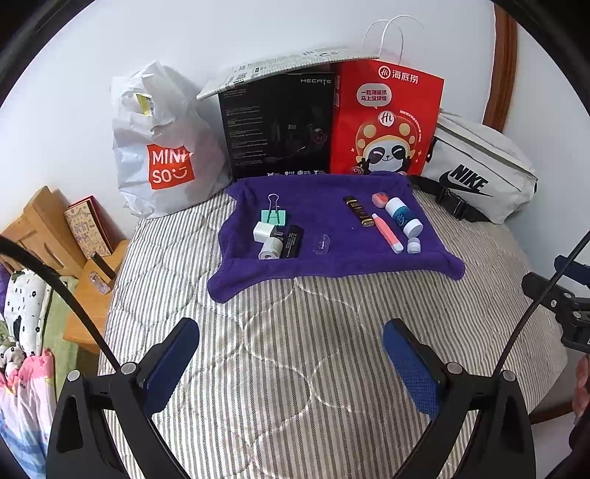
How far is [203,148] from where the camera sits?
0.341m

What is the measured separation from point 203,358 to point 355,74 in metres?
0.497

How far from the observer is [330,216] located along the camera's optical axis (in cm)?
39.4

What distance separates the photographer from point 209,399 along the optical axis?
0.216m

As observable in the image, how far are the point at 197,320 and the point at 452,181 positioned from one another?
0.583 metres

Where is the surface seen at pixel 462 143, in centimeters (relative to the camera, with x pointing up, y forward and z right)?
(24.8, 34.7, 38.0)

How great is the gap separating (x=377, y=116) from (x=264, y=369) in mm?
464

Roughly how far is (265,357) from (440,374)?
22.6 cm

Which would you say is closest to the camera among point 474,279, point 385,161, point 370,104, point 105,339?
point 105,339

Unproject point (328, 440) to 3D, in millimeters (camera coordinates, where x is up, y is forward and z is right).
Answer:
(-202, 184, 40)

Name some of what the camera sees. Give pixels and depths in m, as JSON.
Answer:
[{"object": "purple towel", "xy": [325, 214], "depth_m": 0.397}]

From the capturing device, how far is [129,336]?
26.2 centimetres

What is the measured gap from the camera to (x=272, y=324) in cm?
28.1

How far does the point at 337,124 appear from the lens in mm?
370

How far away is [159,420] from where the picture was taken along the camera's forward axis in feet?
0.620

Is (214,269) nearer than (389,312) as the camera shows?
No

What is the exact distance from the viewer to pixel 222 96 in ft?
1.017

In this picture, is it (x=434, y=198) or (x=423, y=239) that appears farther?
(x=434, y=198)
